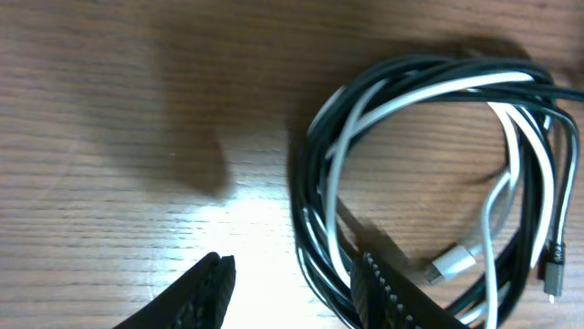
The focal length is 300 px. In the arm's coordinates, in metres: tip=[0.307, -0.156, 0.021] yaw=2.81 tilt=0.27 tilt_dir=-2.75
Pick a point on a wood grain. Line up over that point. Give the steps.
Wood grain: at (165, 92)
Going straight down, the gripper lands at: (277, 224)
Error right in the picture ≈ -0.039 m
Error up in the picture ≈ 0.054 m
Picture right, in the arm's axes = (cos(yaw), sin(yaw)) = (cos(2.81), sin(2.81)) = (-0.946, 0.326)
Picture up, in the arm's axes = (-sin(yaw), cos(yaw)) = (-0.326, -0.946)
Move = error right × picture right + error up × picture up = -0.039 × (-0.946, 0.326) + 0.054 × (-0.326, -0.946) = (0.019, -0.064) m
Target = tip + move = (0.307, -0.156) + (0.019, -0.064) = (0.326, -0.220) m
Length of the move = √(0.019² + (-0.064)²) = 0.067 m
Lined up already (within 0.02 m)? 0.067 ≥ 0.02, so no
